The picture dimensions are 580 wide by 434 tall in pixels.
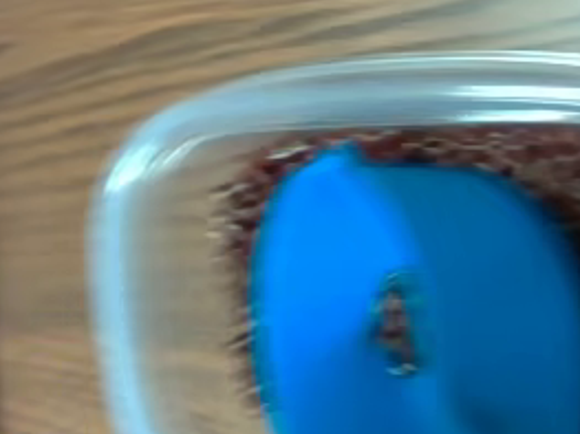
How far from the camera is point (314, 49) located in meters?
0.229

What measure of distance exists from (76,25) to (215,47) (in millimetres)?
62

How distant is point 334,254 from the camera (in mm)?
173

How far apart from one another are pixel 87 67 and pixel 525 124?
0.178 meters

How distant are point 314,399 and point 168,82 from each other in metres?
0.134

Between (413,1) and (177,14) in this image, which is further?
(177,14)

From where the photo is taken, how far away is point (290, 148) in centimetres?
18.8

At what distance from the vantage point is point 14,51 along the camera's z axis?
29.5cm

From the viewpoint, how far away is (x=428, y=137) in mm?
171

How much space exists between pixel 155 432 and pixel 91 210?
119 mm

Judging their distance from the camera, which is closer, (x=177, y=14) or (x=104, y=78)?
(x=177, y=14)

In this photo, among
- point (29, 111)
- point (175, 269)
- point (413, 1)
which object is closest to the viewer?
point (413, 1)

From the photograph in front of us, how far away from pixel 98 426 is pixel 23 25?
0.162 meters

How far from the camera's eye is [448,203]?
0.521 ft

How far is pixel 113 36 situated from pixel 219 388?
0.440 feet

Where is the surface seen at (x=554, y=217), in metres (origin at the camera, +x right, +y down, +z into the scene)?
(0.063, 0.000, 0.162)

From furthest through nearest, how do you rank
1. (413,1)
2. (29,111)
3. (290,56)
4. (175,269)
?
(29,111)
(175,269)
(290,56)
(413,1)

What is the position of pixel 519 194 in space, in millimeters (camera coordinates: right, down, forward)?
(54, -5, 163)

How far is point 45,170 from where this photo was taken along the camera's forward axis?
0.298 m

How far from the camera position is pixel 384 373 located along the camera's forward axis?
0.571ft

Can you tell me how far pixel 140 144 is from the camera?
0.573ft

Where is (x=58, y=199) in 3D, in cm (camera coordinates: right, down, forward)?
(-8.9, -0.7, 29.7)

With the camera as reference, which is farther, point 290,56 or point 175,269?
point 175,269
